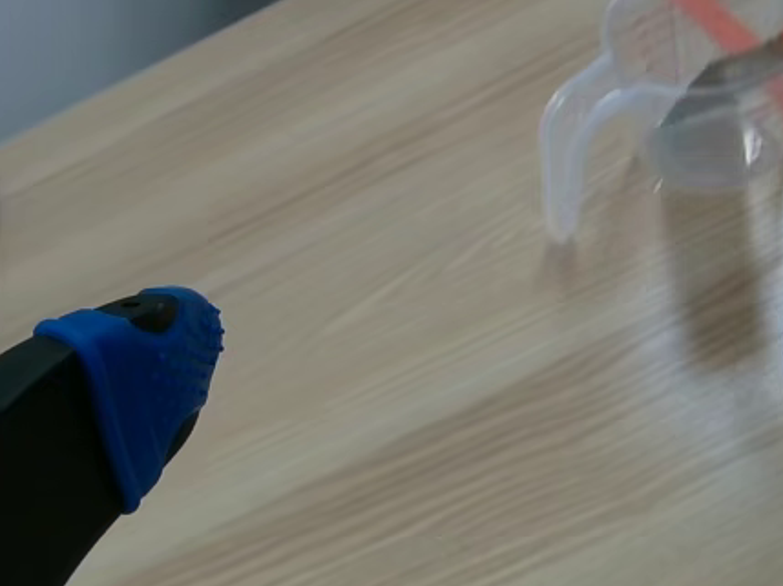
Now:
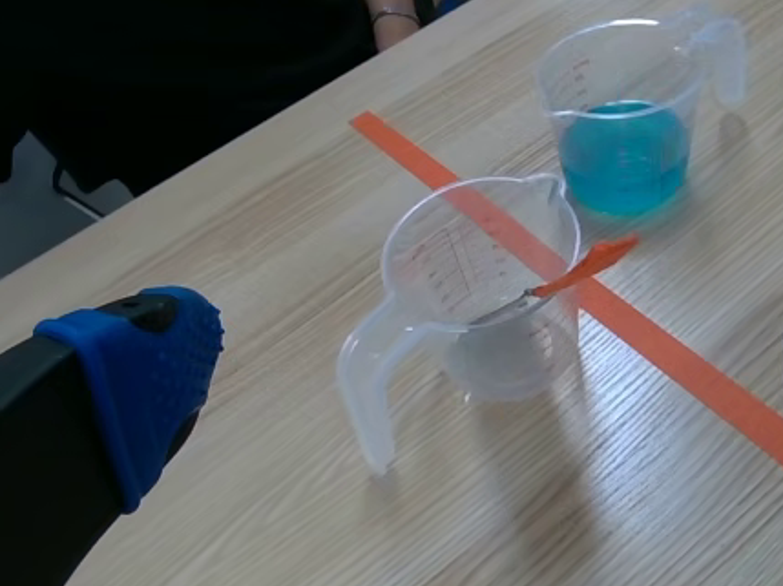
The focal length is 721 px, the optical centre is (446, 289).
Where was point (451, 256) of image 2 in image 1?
[670, 36]
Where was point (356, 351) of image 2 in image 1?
[565, 106]
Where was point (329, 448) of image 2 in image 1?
[512, 214]
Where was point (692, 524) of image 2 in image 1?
out of view
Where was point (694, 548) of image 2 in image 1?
out of view
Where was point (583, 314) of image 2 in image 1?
out of view
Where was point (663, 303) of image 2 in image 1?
out of view
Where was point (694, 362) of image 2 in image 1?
out of view
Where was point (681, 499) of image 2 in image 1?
out of view
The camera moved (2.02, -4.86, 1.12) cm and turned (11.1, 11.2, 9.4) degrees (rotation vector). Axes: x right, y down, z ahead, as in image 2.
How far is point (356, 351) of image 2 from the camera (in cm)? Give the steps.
In image 1: (565, 106)
Lens distortion: small
Without the rotation = (565, 106) rotated by (-11.1, -11.2, -9.4) degrees = (403, 245)
Parallax in y = 245 - 351 = -106 px
Pixels from centre = 245 - 289 = -44 px
Depth = (focal length * move down - pixels from centre * move ahead) / parallax = (721 * (-4.86) - (-44) * 1.12) / (-106) = (-3504.06 - (-49.28)) / (-106) = -3454.78 / (-106) = 32.6 cm
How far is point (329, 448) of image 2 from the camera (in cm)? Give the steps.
In image 1: (512, 214)
Lens distortion: small
Without the rotation = (512, 214) rotated by (-11.1, -11.2, -9.4) degrees = (369, 356)
Parallax in y = 356 - 448 = -92 px
Pixels from centre = 356 - 289 = 67 px
Depth = (focal length * move down - pixels from centre * move ahead) / parallax = (721 * (-4.86) - 67 * 1.12) / (-92) = (-3504.06 - 75.04) / (-92) = -3579.1 / (-92) = 38.9 cm
